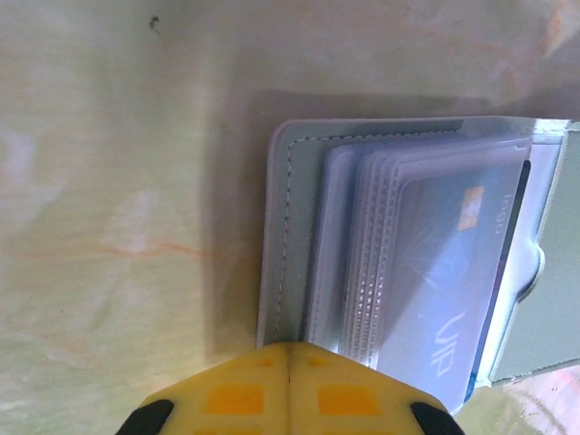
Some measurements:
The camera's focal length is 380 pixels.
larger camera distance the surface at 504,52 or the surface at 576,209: The surface at 576,209
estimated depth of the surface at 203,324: 82 mm
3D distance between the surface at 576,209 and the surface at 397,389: 111 mm
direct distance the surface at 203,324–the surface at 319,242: 31 mm
